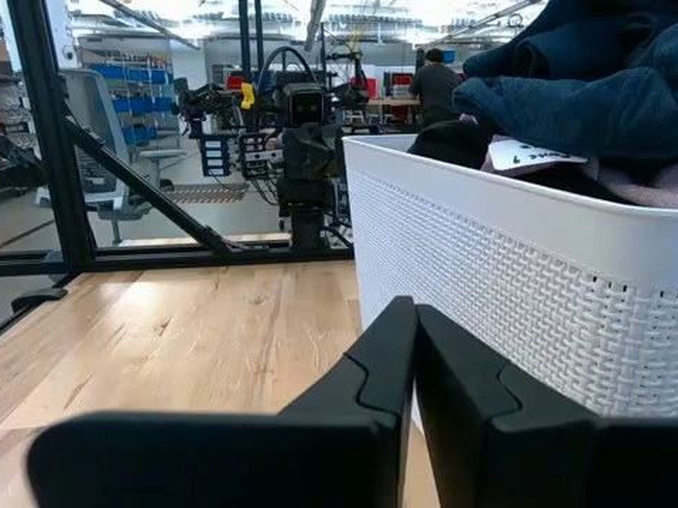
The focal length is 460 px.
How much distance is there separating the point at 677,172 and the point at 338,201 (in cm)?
60.1

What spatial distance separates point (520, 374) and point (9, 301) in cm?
84.6

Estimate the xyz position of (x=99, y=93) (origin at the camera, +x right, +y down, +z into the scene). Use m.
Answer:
(-1.283, -0.862, 2.532)

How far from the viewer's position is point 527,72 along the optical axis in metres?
0.294

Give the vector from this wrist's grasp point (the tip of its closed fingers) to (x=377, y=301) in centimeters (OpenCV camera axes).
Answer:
(1.9, 2.4, 30.5)

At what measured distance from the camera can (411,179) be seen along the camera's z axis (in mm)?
281

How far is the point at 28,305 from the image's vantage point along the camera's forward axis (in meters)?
0.647

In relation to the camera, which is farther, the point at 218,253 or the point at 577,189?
the point at 218,253

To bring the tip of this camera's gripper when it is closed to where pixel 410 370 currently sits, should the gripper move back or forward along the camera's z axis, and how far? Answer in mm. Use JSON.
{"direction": "back", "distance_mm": 32}

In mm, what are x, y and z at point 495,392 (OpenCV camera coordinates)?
(22, 19, 62)

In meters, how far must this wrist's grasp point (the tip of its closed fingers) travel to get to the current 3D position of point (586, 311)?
0.084

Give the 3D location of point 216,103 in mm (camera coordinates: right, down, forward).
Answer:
(-602, -746, 2311)

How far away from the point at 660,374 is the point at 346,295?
1.638 feet

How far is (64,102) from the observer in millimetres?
684

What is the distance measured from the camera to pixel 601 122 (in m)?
0.216

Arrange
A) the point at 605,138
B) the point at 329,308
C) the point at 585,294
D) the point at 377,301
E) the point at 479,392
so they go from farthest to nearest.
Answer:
the point at 329,308, the point at 377,301, the point at 605,138, the point at 585,294, the point at 479,392

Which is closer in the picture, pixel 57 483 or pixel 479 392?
pixel 57 483

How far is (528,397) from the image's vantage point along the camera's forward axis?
0.198 feet

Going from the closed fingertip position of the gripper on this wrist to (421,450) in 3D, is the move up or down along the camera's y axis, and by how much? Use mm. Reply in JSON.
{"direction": "down", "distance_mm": 130}

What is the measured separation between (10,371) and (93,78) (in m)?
2.480

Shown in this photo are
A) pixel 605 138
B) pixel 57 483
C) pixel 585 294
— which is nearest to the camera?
pixel 57 483

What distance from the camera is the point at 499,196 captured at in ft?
0.631

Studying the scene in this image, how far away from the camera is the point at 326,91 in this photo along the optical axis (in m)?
0.652

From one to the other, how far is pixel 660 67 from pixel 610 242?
0.403 feet

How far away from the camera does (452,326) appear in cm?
8.7

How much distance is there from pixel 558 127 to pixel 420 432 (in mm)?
248

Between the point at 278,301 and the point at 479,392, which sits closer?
the point at 479,392
